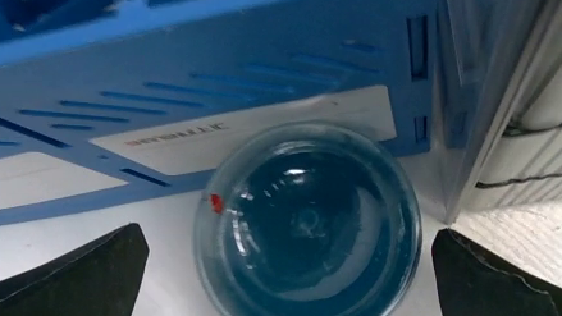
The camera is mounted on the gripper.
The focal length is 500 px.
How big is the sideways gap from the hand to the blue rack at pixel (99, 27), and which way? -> 1.3in left
